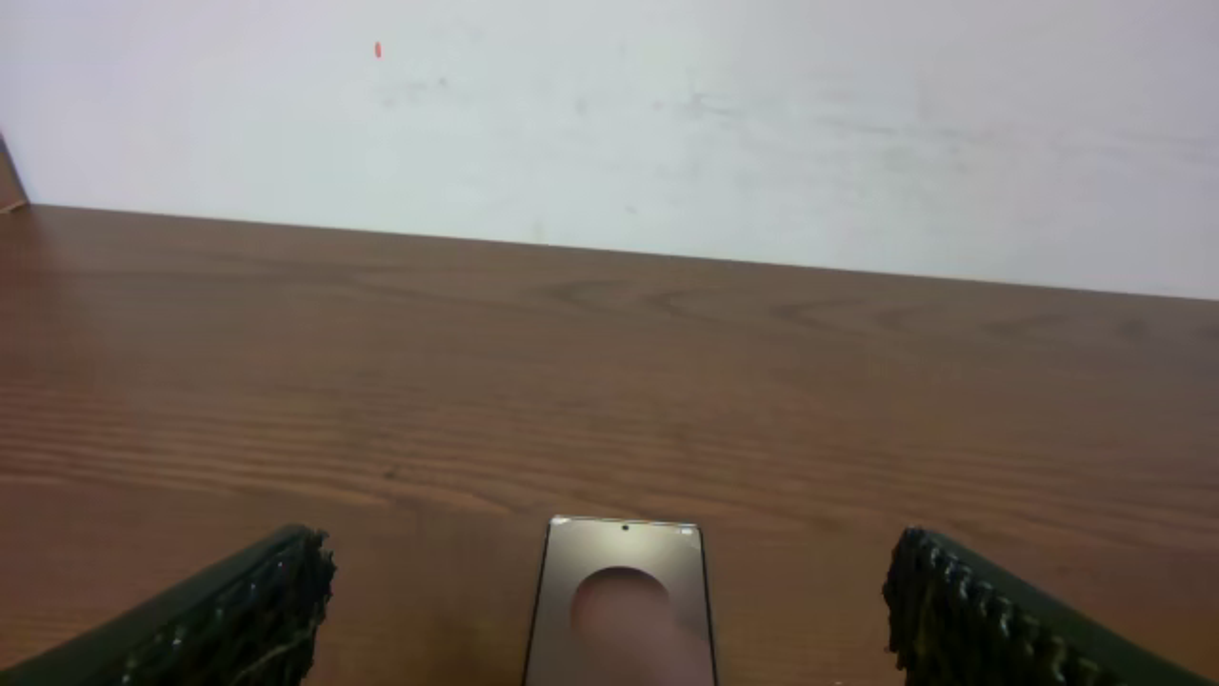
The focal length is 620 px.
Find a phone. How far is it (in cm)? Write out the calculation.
Location: (619, 631)
Edge pixels: (536, 601), (707, 601)
Size in pixels = 707 - 536 = 171 px
Actual size ~ 7.8 cm
Depth = focal length * actual size / size in pixels = 620 * 7.8 / 171 = 28.3 cm
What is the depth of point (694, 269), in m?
0.60
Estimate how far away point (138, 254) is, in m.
0.54
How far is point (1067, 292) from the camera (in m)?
0.64
